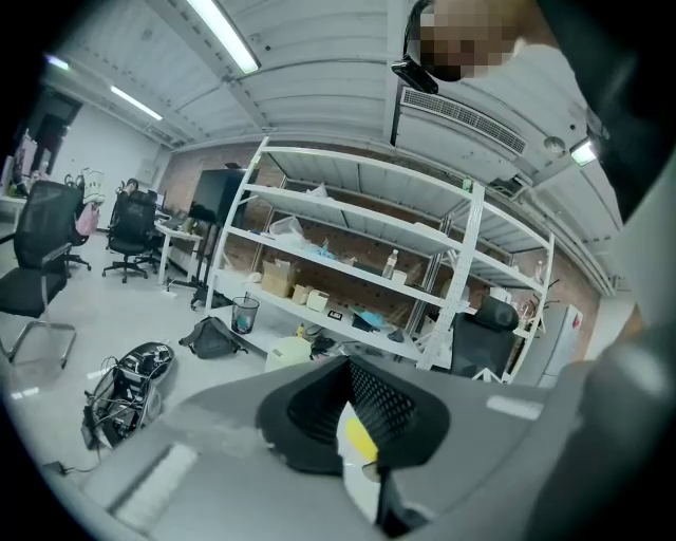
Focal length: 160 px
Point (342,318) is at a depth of 1.21 m.
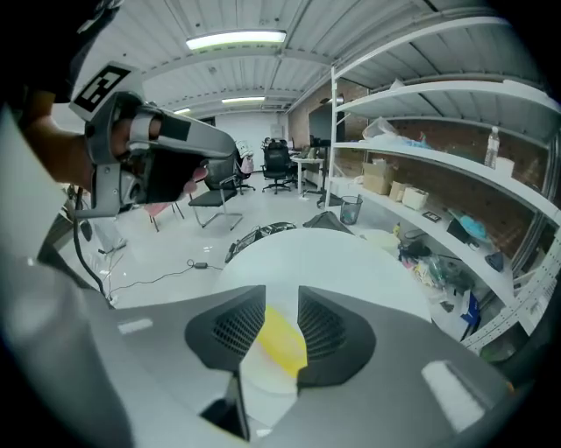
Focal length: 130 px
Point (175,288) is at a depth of 0.87 m.
